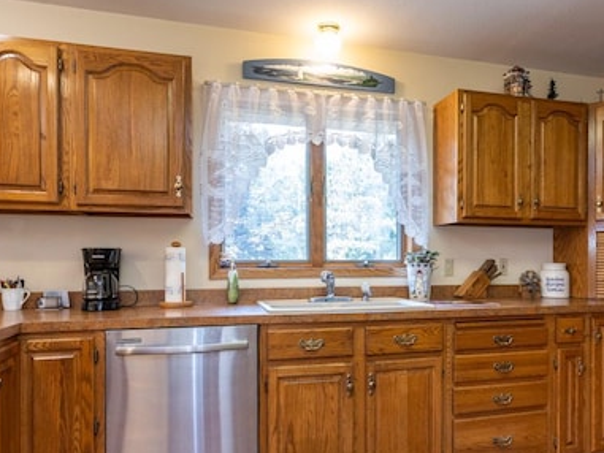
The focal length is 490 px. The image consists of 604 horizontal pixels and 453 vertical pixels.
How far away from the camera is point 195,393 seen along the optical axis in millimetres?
2106

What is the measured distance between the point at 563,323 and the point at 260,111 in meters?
2.03

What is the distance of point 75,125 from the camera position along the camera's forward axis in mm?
2375

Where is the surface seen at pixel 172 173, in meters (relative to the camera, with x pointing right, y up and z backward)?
(-0.62, 0.25, -2.45)

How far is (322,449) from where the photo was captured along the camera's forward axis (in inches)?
86.3

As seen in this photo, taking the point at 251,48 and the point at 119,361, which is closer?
the point at 119,361

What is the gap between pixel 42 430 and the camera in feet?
6.48

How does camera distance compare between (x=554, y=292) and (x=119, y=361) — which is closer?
(x=119, y=361)

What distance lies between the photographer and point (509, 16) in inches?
103

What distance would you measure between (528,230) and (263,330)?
6.69ft

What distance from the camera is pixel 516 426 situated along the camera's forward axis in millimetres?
2417

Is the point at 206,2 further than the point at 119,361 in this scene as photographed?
Yes

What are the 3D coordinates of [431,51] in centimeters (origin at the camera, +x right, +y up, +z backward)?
(81, 108, -310)

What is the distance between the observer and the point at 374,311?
2316 millimetres

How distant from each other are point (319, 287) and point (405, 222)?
0.65 metres

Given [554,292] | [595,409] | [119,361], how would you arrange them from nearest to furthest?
[119,361]
[595,409]
[554,292]

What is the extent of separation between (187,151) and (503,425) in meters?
2.12

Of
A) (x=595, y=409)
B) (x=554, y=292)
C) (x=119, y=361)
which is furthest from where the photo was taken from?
(x=554, y=292)

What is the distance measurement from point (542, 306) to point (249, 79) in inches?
80.5

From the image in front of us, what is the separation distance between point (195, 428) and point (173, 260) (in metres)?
0.84

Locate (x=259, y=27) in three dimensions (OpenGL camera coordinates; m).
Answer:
(-0.23, 1.10, -2.87)

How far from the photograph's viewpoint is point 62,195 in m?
2.37

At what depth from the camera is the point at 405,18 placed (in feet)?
8.81
